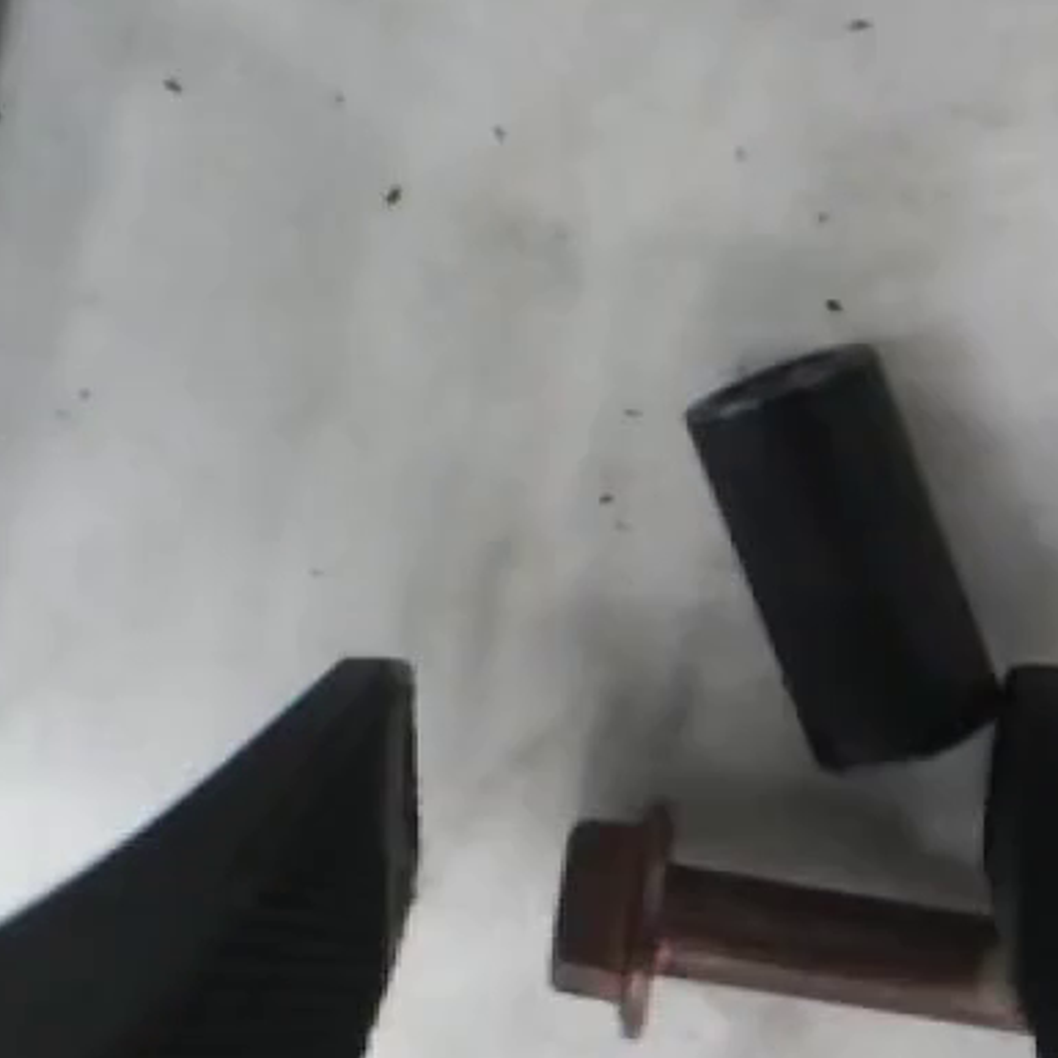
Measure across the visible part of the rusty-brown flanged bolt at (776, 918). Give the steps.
True span ≈ 3.7 cm
Edges: (555, 923), (964, 915)
Apparent span = √((964 - 555)² + (923 - 915)²) = 409 px
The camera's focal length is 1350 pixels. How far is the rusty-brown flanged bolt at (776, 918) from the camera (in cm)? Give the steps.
Depth = focal length × true span / apparent span = 1350 × 3.7 / 409 = 12.2 cm
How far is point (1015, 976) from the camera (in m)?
0.114
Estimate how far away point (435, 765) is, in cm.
14.1
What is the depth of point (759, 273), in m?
0.130
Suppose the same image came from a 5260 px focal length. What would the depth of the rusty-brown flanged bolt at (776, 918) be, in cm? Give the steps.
Depth = focal length × true span / apparent span = 5260 × 3.7 / 409 = 47.6 cm
